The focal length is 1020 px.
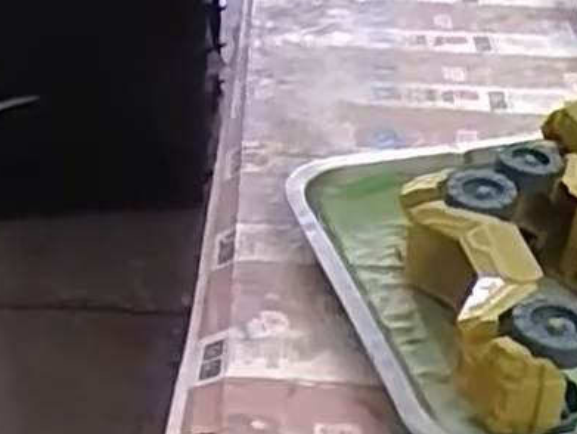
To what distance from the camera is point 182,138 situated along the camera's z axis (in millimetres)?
1815

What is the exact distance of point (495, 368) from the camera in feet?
1.596

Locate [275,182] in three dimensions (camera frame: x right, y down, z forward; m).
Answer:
(-0.009, -0.024, 0.692)

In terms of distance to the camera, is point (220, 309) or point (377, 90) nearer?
point (220, 309)

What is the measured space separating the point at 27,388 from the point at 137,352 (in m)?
0.178

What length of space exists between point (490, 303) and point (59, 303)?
4.198 ft

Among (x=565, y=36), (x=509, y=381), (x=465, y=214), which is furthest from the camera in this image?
(x=565, y=36)

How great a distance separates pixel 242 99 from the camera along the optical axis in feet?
2.619

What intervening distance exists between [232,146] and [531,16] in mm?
352

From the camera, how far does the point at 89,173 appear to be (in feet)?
6.028

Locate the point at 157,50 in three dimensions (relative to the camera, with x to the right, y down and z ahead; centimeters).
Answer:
(-22.4, -28.3, 170.5)

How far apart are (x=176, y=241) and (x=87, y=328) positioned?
35.9cm

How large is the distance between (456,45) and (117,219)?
3.737 feet

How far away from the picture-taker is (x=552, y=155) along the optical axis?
617mm

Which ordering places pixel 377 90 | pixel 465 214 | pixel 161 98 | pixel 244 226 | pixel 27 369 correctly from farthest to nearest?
pixel 161 98
pixel 27 369
pixel 377 90
pixel 244 226
pixel 465 214

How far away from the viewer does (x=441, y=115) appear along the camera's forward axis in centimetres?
77.0

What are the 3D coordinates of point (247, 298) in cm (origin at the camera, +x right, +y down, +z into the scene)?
(-2.4, 4.7, 59.4)

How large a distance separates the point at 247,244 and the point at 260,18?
1.096 feet

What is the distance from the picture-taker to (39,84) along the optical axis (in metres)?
1.707

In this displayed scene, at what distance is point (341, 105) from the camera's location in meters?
0.788

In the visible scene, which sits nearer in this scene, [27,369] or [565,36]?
[565,36]

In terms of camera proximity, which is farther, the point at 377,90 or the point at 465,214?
the point at 377,90

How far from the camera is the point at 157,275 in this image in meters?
2.020
